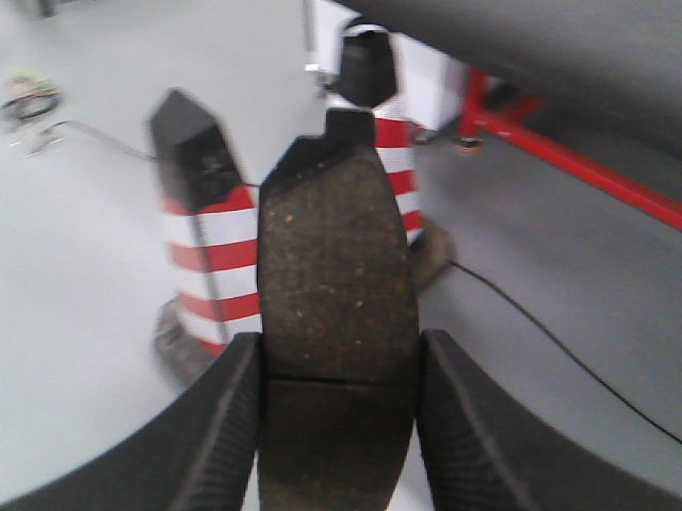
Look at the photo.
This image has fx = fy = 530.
Looking at this photo, what's the depth of pixel (500, 221)? Answer in cm. Leave out the unit.

152

Check which of pixel (146, 66) and pixel (7, 305) is farther from the camera.

pixel (146, 66)

Which sits further from the lens, pixel (355, 346) or pixel (57, 211)?

pixel (57, 211)

